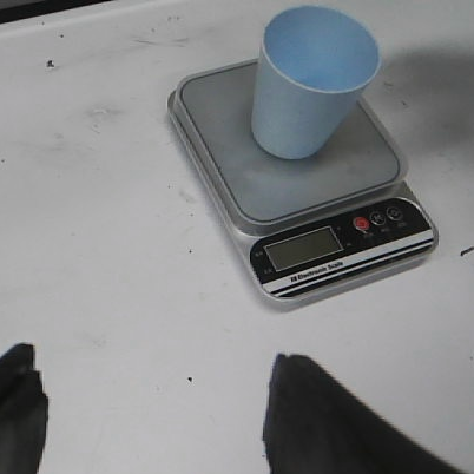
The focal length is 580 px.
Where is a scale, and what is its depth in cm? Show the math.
Location: (328, 223)
Edges: (220, 212), (383, 129)
Apparent span = √((383 − 220)² + (212 − 129)²) = 183 px
Real span ≈ 14.6 cm
Distance from the camera = focal length × real span / apparent span = 580 × 14.6 / 183 = 46.3 cm
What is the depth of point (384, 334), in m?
0.408
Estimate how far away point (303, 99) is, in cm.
35.8
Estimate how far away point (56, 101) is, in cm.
48.7
